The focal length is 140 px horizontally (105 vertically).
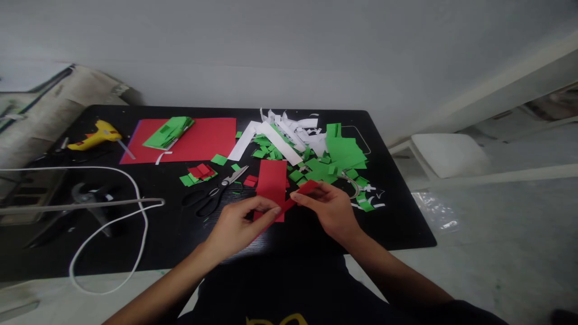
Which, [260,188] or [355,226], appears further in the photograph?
[260,188]

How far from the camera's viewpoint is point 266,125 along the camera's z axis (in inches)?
17.69

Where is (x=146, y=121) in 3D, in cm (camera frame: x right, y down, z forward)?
(-44.4, -17.5, 46.9)

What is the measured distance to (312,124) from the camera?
19.53 inches

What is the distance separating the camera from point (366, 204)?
0.381 m

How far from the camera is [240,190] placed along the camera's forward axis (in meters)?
0.373

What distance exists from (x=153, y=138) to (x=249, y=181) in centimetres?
32.3

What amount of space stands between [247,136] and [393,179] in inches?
18.65

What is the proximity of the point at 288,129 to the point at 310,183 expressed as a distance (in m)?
0.289

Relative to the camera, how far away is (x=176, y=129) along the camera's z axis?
428mm

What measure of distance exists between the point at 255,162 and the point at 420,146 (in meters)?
1.062

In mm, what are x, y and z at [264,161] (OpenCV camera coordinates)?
(-49, 1, 409)

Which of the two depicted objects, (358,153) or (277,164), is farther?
(358,153)

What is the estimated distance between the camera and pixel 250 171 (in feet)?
1.321

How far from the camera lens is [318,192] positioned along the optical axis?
272mm

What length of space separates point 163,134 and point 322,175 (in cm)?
48.2

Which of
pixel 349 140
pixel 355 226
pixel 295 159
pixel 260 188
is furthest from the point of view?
pixel 349 140

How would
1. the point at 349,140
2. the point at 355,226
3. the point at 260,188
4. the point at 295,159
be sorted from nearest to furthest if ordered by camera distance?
the point at 355,226
the point at 260,188
the point at 295,159
the point at 349,140

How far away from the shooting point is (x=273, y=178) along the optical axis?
1.215 feet

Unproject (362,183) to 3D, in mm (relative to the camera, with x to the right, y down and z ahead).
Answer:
(229, 84, 408)

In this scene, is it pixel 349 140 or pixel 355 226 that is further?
pixel 349 140

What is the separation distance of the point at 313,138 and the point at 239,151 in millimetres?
242

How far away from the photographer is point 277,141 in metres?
0.439
